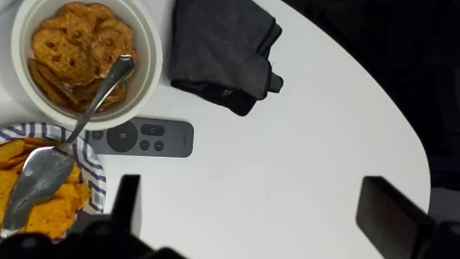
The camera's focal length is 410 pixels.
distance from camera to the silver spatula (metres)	0.423
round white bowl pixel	(151, 48)
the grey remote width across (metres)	0.047
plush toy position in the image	can't see any plush toy
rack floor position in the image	no rack floor visible
